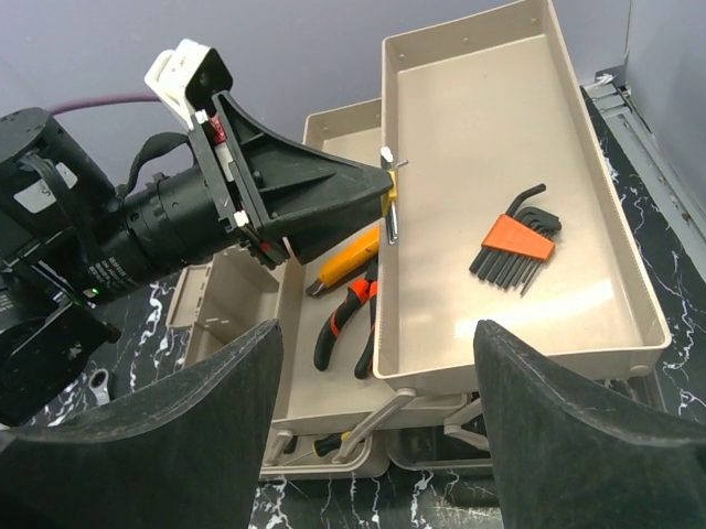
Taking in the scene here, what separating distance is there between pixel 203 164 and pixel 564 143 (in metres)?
0.290

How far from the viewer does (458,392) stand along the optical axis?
1.030ft

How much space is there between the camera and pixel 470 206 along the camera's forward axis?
393mm

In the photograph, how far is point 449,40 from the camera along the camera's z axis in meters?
0.493

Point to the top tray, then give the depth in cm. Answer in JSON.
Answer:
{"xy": [464, 133], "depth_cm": 44.2}

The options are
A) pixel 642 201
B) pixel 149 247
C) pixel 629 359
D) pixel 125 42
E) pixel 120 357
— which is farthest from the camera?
pixel 120 357

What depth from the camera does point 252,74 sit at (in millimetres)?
657

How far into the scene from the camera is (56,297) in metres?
0.286

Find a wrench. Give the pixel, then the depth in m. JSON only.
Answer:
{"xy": [99, 384], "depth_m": 0.695}

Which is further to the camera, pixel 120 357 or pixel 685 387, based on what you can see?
pixel 120 357

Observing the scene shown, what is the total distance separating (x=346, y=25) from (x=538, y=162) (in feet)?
1.152

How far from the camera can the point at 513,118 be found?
0.430 metres

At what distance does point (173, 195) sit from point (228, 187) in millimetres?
38

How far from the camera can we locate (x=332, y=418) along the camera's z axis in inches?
14.57

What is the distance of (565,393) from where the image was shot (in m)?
0.084

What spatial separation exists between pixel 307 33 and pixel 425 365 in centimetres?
47.8

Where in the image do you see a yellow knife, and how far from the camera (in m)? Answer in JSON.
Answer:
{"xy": [350, 259], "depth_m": 0.463}

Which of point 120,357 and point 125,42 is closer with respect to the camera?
point 125,42

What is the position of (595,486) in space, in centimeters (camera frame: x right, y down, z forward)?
(3.3, 3.0, 6.2)

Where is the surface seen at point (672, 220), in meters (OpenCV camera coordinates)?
(0.369, -0.050, 0.527)
